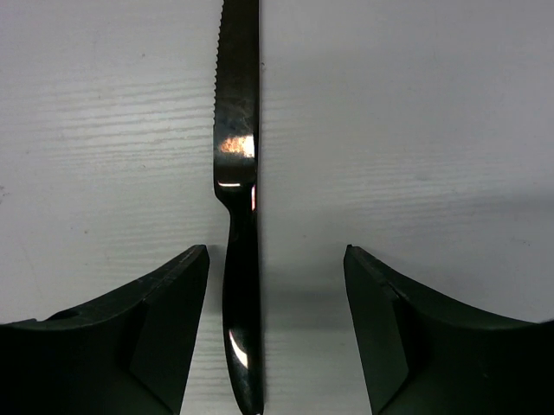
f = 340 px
Moving straight along its axis, the tool tip reaches the level of the copper serrated knife @ (237, 75) after 5 centimeters.
The side of the gripper that the copper serrated knife @ (237, 75) is on is the left.
